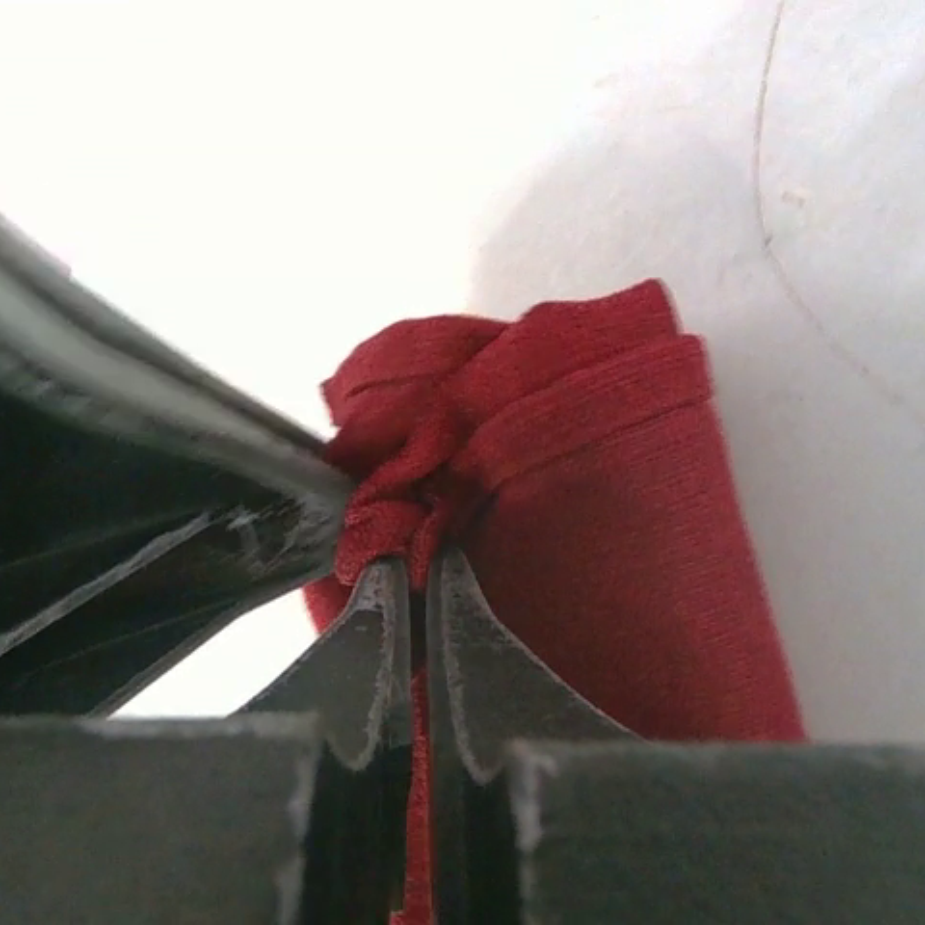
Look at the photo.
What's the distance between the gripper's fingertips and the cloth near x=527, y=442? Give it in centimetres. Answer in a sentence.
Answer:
The cloth near x=527, y=442 lies roughly 4 cm from the fingertips.
